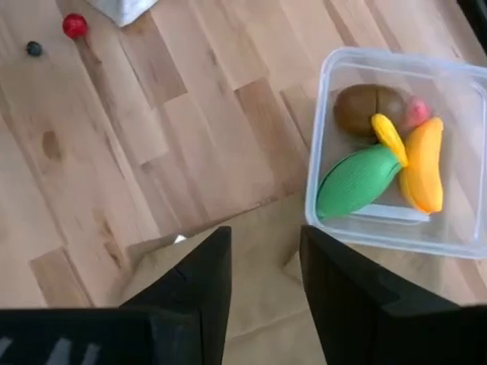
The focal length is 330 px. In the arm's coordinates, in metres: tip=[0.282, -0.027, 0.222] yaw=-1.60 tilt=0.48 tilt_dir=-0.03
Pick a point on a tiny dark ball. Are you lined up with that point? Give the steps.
Tiny dark ball: at (35, 50)
Spot straight below the gripper: (249, 227)
Offset right in the picture ≈ -0.228 m
Offset up in the picture ≈ 0.185 m
Picture right, in the arm's axes = (cos(yaw), sin(yaw)) = (cos(-1.60), sin(-1.60)) = (-0.029, -1.000)
Picture up, in the arm's axes = (-sin(yaw), cos(yaw)) = (1.000, -0.029)
Move = offset right × picture right + offset up × picture up = -0.228 × (-0.029, -1.000) + 0.185 × (1.000, -0.029) = (0.192, 0.223) m
Target = tip + move = (0.282, -0.027) + (0.192, 0.223) = (0.474, 0.196) m
Length of the move = √(0.192² + 0.223²) = 0.294 m
Lined up (within 0.02 m)? 0.294 ≥ 0.02, so no
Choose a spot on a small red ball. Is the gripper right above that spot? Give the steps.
Small red ball: at (75, 24)
Spot straight below the gripper: (249, 227)
Offset right in the picture ≈ -0.180 m
Offset up in the picture ≈ 0.208 m
Picture right, in the arm's axes = (cos(yaw), sin(yaw)) = (cos(-1.60), sin(-1.60)) = (-0.029, -1.000)
Picture up, in the arm's axes = (-sin(yaw), cos(yaw)) = (1.000, -0.029)
Move = offset right × picture right + offset up × picture up = -0.180 × (-0.029, -1.000) + 0.208 × (1.000, -0.029) = (0.213, 0.174) m
Target = tip + move = (0.282, -0.027) + (0.213, 0.174) = (0.495, 0.147) m
Length of the move = √(0.213² + 0.174²) = 0.275 m
Lined up (within 0.02 m)? 0.275 ≥ 0.02, so no
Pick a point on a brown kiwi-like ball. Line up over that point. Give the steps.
Brown kiwi-like ball: at (366, 99)
Spot straight below the gripper: (249, 227)
Offset right in the picture ≈ 0.108 m
Offset up in the picture ≈ 0.118 m
Picture right, in the arm's axes = (cos(yaw), sin(yaw)) = (cos(-1.60), sin(-1.60)) = (-0.029, -1.000)
Picture up, in the arm's axes = (-sin(yaw), cos(yaw)) = (1.000, -0.029)
Move = offset right × picture right + offset up × picture up = 0.108 × (-0.029, -1.000) + 0.118 × (1.000, -0.029) = (0.115, -0.111) m
Target = tip + move = (0.282, -0.027) + (0.115, -0.111) = (0.397, -0.138) m
Length of the move = √(0.115² + (-0.111)²) = 0.160 m
Lined up already (within 0.02 m)? 0.160 ≥ 0.02, so no
